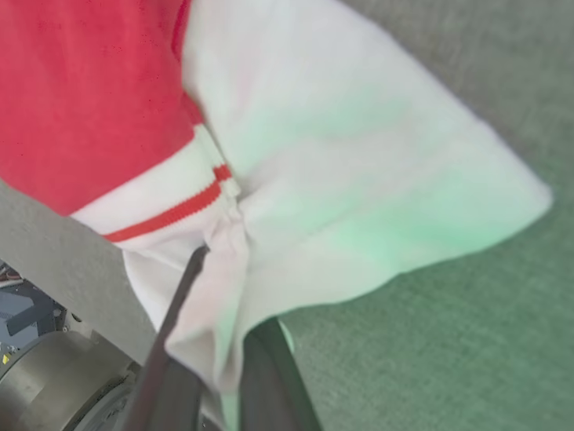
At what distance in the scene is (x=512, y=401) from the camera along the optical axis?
0.104m

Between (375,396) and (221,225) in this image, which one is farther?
(375,396)

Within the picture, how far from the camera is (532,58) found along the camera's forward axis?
0.256 ft

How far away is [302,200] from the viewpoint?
91 millimetres

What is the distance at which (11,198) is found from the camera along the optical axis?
143mm

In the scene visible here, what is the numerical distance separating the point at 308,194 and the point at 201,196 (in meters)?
0.025

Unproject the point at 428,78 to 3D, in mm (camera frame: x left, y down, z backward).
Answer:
(-27, -26, -79)

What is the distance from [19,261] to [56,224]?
0.043 m

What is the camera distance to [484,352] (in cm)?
10.2

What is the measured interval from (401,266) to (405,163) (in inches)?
0.94

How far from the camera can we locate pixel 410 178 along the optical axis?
0.084m

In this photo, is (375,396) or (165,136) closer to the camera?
(165,136)

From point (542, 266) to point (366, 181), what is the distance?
0.040m

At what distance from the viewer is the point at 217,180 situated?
0.304 feet

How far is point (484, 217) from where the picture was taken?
0.271ft

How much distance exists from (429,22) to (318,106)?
2.6 cm

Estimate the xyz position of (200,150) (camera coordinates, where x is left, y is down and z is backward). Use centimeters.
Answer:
(2.0, -1.5, -9.0)

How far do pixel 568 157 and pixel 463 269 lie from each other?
30 mm

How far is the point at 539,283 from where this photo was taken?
0.092 m

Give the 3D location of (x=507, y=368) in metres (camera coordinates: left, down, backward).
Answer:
(-0.050, 0.035, -0.102)
